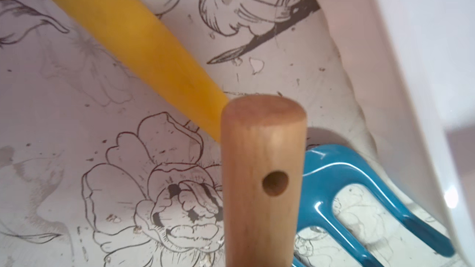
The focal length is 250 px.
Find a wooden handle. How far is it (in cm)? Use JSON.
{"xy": [259, 222], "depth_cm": 6.4}
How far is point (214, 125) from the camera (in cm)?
11.4
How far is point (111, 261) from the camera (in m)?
0.141
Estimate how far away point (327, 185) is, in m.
0.132
